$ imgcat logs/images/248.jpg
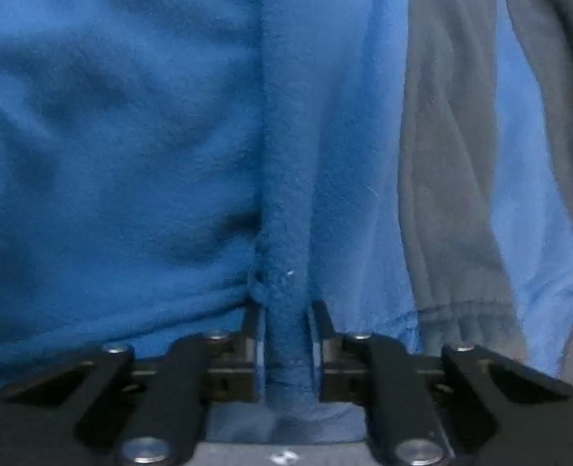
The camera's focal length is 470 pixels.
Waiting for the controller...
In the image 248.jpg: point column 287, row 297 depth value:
13.9 cm
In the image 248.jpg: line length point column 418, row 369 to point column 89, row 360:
6.4 cm
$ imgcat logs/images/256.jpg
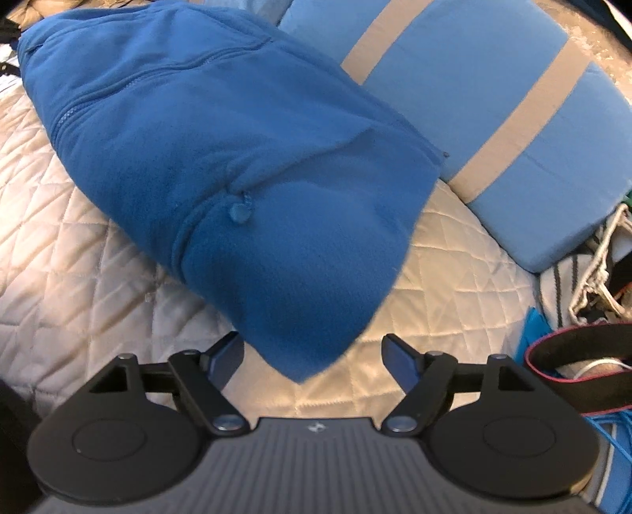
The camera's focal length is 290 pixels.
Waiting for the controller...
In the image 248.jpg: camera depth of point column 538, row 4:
22.2 cm
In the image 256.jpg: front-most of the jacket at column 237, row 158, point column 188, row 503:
Point column 188, row 503
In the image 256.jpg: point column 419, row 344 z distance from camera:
24.2 cm
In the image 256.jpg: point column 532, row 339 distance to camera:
28.9 cm
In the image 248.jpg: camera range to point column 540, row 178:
22.2 cm
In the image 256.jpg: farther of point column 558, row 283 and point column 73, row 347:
Point column 558, row 283
